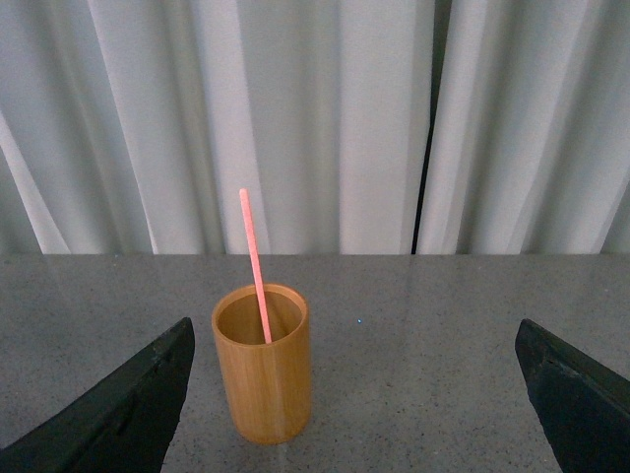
Compared with the jaws, the pink stick located at [243, 192] is off to the left.
In the gripper's forward direction, the gap from the tips to the pink stick located at [243, 192] measures 0.249 metres.
